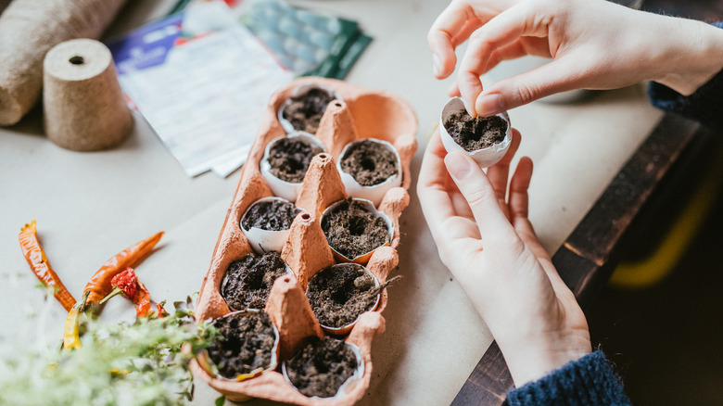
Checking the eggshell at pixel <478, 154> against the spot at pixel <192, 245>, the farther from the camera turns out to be the spot at pixel <192, 245>.
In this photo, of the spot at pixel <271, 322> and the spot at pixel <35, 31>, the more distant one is the spot at pixel <35, 31>.
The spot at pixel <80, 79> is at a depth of 44.4 centimeters.
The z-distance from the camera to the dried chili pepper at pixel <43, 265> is 42.1 centimeters.
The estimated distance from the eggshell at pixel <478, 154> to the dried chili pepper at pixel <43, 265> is 27.8 centimeters.
